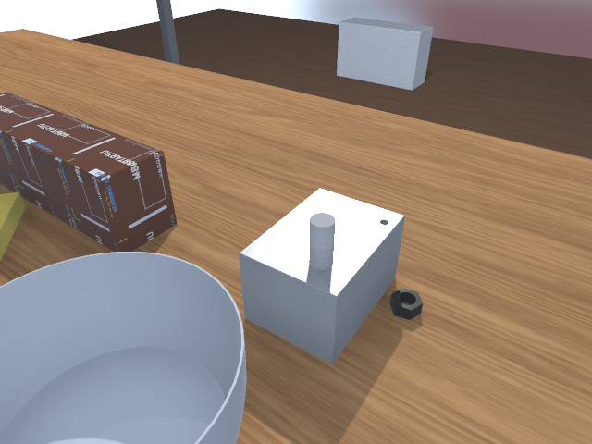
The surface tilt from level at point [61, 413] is 0 deg.
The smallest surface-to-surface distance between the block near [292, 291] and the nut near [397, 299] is 8mm.
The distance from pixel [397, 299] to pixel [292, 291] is 87mm.
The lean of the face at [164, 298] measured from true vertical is 7 deg.
